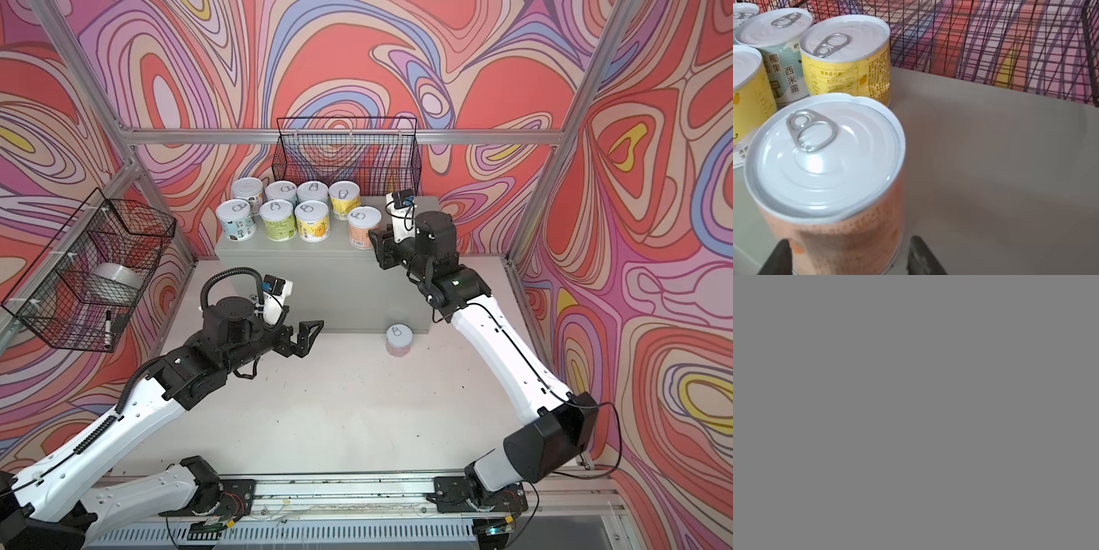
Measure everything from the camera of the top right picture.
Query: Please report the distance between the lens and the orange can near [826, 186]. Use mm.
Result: 102
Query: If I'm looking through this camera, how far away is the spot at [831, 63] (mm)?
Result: 172
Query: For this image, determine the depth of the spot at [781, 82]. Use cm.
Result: 21.1
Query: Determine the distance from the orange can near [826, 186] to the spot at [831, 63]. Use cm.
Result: 10.0
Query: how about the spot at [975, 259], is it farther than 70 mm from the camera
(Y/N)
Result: Y.
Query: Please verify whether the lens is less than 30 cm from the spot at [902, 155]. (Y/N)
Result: Y.
